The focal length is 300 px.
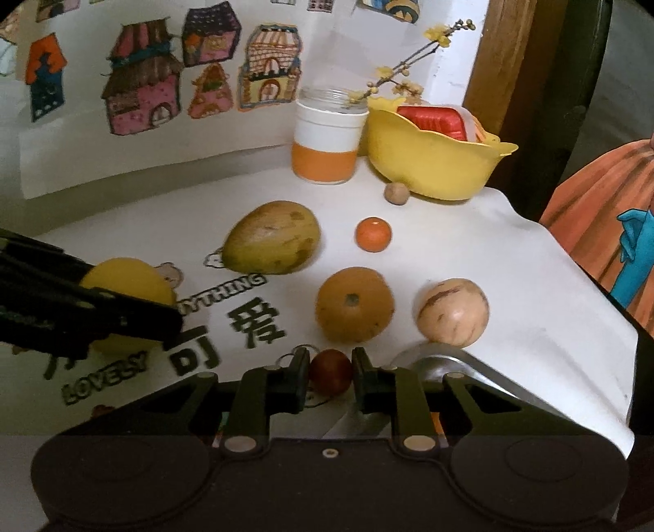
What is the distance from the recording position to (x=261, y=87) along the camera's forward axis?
0.277 m

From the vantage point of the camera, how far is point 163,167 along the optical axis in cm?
26.8

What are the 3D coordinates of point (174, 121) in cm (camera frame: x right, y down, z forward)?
(-15.0, -15.6, 24.0)

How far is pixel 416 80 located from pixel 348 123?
0.238m

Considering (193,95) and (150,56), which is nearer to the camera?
(150,56)

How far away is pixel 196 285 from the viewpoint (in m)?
0.208

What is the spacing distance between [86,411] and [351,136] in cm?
34.2

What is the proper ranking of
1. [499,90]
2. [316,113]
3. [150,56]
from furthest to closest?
[499,90]
[316,113]
[150,56]

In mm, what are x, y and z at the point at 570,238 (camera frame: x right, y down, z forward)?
(539, -99, 524)

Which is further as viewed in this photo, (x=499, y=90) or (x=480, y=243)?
(x=499, y=90)

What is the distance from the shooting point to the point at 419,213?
34.1 centimetres

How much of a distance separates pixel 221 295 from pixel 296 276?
59 mm

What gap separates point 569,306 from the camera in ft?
0.876

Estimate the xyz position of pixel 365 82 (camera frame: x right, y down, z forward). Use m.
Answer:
(0.049, -0.279, 0.361)

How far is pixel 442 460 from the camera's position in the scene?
0.049 metres

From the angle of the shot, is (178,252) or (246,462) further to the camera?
(178,252)

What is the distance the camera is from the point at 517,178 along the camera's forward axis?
1.887ft

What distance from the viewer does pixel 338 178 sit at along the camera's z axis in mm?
349

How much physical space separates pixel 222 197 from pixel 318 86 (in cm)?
17.8

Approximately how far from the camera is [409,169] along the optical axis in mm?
331

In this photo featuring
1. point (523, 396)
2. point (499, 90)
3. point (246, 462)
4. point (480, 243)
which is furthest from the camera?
point (499, 90)

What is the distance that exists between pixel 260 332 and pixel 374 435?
0.306 ft

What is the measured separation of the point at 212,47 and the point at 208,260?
0.206 metres
